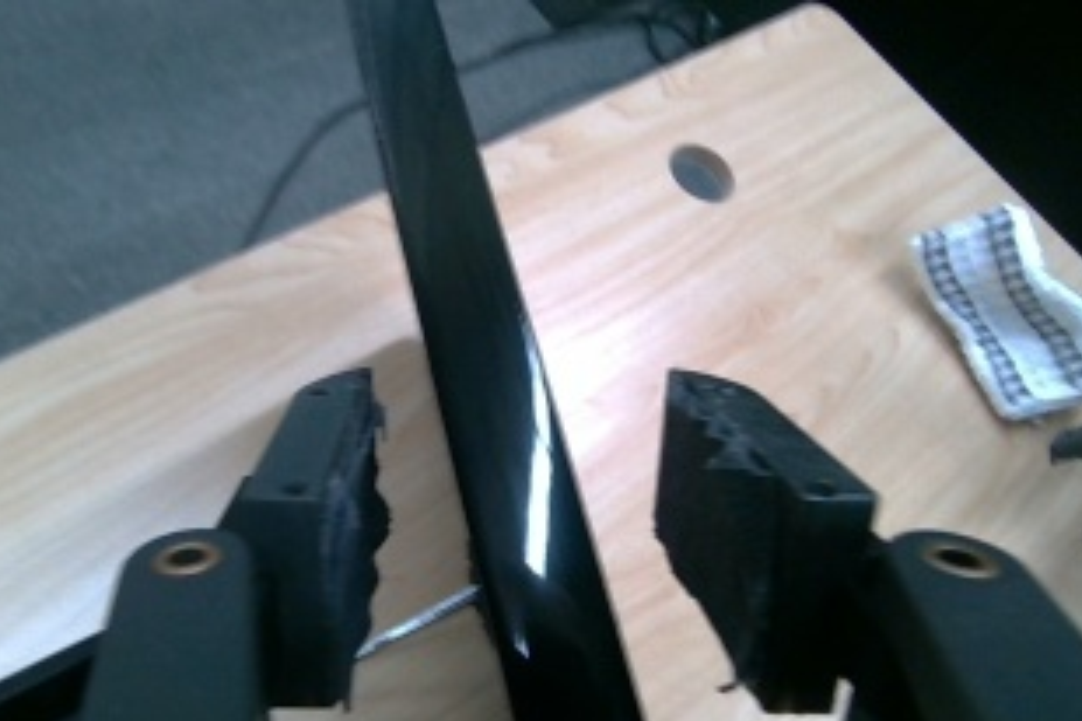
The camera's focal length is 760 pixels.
What is the longest dimension of the cloth?
Answer:
around 5.4 inches
The cloth — depth?
Answer:
around 19.0 inches
